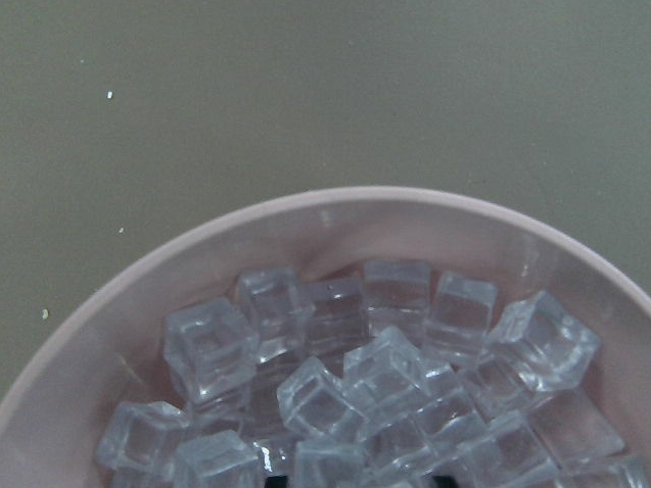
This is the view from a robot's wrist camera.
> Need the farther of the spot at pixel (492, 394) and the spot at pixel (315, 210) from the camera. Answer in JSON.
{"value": "spot at pixel (492, 394)"}
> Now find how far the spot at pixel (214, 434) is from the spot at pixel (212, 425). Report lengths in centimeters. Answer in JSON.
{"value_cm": 0.3}
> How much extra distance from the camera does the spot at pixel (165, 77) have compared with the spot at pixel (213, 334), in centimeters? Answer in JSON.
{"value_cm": 6.5}
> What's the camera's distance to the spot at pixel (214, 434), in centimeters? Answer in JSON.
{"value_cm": 15.9}
